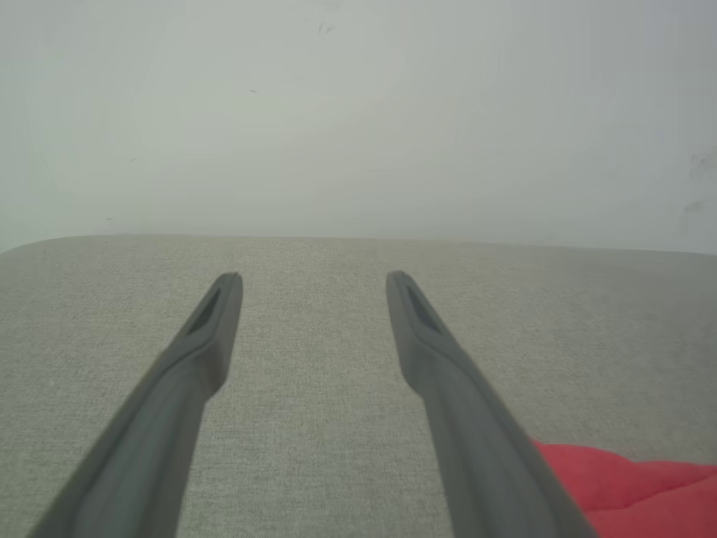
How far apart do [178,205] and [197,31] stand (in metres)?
0.283

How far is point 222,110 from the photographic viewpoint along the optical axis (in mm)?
559

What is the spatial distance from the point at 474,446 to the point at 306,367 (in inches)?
8.70

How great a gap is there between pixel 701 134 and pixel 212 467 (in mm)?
912

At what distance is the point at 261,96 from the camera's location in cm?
55.5

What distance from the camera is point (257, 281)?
36.3cm

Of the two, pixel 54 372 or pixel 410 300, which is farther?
pixel 54 372

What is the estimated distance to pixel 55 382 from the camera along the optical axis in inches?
9.26

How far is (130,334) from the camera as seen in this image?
28.1cm

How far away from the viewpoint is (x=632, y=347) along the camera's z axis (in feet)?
1.095

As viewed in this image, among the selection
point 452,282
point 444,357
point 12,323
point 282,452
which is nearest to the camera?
point 444,357

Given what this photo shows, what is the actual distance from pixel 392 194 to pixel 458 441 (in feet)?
2.030

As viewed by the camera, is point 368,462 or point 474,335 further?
point 474,335

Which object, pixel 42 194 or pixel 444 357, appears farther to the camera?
pixel 42 194

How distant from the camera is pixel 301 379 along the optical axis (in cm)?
26.2

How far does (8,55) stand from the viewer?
1.569 feet

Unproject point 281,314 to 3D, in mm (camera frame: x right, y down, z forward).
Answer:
(-68, 40, 320)

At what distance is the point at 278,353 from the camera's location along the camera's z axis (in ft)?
0.920

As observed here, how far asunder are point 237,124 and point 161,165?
153 mm

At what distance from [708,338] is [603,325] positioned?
10.2cm

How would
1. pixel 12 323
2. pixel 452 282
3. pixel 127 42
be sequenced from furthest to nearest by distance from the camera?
1. pixel 127 42
2. pixel 452 282
3. pixel 12 323

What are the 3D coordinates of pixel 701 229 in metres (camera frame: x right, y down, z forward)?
(0.705, -0.082, 0.774)

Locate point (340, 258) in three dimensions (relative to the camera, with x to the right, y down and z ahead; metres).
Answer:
(-0.021, -0.012, 0.427)
